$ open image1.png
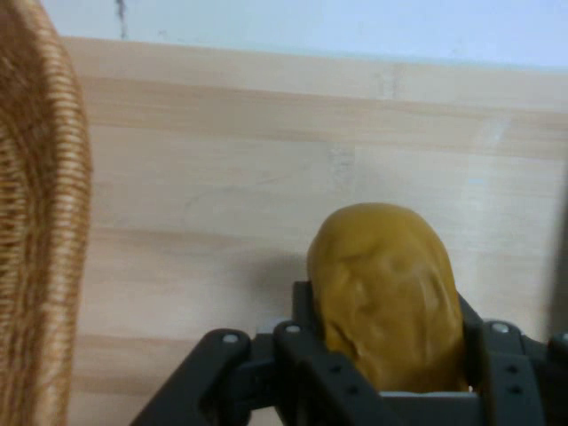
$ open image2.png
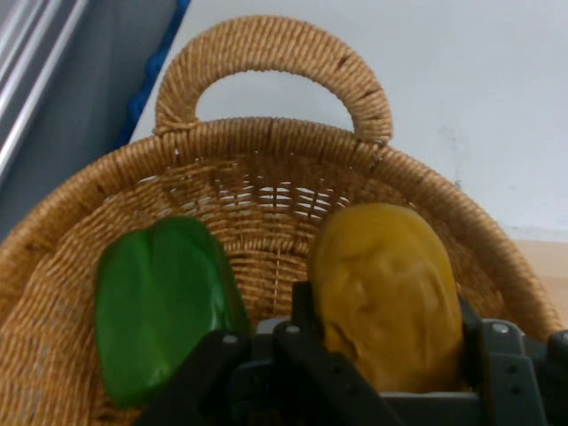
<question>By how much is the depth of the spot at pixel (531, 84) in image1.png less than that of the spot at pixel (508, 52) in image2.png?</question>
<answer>8.5 centimeters</answer>
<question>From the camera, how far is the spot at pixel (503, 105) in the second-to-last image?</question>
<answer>around 27.0 centimeters</answer>
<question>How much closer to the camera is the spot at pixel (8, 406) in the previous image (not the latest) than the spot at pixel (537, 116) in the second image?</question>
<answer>11.7 centimeters</answer>
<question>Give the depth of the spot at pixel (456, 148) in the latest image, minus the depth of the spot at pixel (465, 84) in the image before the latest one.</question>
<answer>6.6 centimeters</answer>
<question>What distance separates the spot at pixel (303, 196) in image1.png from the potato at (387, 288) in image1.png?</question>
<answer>around 11.6 centimeters</answer>
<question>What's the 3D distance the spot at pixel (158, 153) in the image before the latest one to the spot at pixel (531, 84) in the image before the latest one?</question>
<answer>around 18.8 centimeters</answer>
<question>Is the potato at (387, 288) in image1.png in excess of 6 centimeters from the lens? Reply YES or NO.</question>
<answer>YES</answer>
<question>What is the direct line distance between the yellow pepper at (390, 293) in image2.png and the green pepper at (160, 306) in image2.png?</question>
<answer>around 12.8 centimeters</answer>
